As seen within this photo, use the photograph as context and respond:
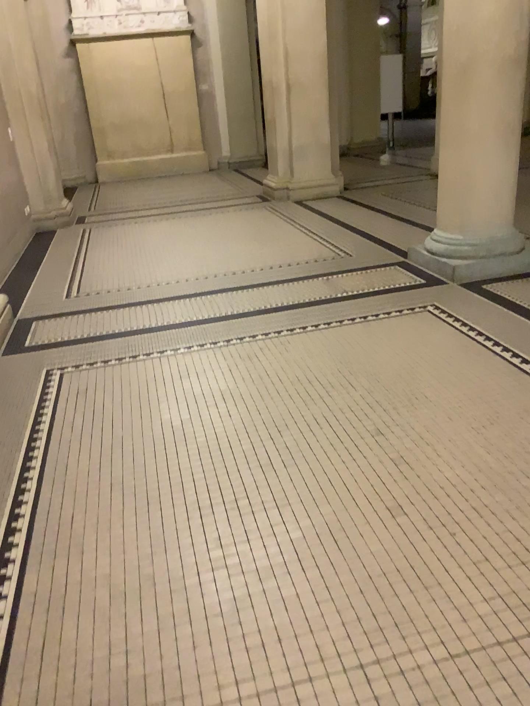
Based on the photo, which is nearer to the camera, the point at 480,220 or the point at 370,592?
the point at 370,592

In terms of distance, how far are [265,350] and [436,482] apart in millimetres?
1492

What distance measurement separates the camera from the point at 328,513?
2.01 metres

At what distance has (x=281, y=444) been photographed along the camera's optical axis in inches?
96.4

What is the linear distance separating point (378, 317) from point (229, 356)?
39.2 inches

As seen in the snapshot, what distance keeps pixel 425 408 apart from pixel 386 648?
128 cm

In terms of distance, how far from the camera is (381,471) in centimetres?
220

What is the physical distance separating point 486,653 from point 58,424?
205cm

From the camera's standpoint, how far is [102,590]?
1.78 m

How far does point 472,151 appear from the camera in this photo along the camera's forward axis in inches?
158

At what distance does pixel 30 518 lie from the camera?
7.03ft

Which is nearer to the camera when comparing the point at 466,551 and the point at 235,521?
the point at 466,551

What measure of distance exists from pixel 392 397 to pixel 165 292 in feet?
7.50

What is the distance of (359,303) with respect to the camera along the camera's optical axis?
12.9 feet

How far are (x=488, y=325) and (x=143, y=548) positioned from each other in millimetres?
2370

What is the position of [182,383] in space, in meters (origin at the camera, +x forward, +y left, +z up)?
(3.10, 0.43, -0.20)

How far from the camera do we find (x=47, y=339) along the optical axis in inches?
151

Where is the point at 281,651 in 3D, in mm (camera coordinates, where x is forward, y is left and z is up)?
(1529, -46, -795)

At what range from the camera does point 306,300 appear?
13.4ft

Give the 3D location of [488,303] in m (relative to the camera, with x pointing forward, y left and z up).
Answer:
(3.72, -1.42, 0.26)

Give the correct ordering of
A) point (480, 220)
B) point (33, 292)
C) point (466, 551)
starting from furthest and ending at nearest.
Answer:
point (33, 292) → point (480, 220) → point (466, 551)

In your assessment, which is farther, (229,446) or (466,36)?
(466,36)

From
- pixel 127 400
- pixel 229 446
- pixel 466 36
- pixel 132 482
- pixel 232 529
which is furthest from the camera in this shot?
pixel 466 36
